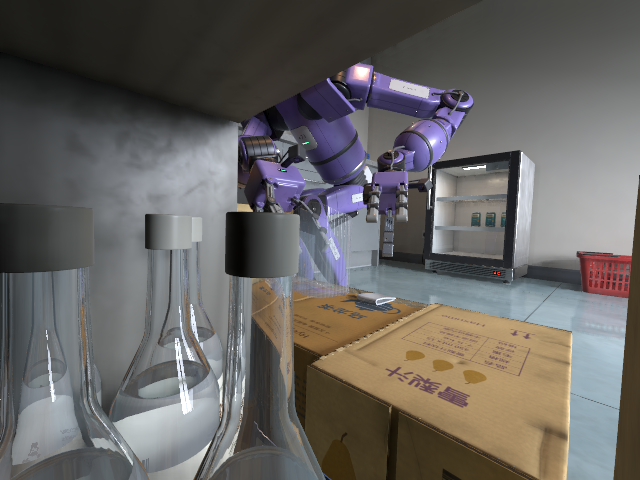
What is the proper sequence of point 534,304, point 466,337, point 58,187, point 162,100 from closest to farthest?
point 58,187 → point 162,100 → point 466,337 → point 534,304

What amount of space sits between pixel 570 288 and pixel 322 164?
6.114ft

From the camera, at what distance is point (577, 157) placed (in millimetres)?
1957

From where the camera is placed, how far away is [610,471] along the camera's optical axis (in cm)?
41.9

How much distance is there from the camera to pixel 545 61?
6.811 ft

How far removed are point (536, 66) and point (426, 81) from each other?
2.935 ft

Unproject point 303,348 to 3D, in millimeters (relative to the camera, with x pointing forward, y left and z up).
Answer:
(345, 20, -135)

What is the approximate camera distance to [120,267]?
0.260m

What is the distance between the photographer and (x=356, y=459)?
244mm

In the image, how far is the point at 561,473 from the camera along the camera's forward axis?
0.165 meters

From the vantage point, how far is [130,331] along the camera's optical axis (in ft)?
0.882

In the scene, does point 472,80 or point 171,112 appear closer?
point 171,112

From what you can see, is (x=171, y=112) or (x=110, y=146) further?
(x=171, y=112)

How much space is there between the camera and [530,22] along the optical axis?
213.8 centimetres

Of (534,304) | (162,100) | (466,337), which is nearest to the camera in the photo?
(162,100)

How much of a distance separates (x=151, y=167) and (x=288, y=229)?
0.240 m

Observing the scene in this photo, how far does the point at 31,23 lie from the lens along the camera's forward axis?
0.171 metres

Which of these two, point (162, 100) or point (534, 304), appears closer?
point (162, 100)

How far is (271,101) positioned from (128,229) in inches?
7.20

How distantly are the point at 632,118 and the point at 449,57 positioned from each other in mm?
1453

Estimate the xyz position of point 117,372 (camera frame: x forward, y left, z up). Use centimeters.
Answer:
(26.3, 19.2, -12.6)

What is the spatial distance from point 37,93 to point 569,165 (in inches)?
106.57

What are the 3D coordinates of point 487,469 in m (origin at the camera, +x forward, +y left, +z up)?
(0.175, -0.105, -0.144)
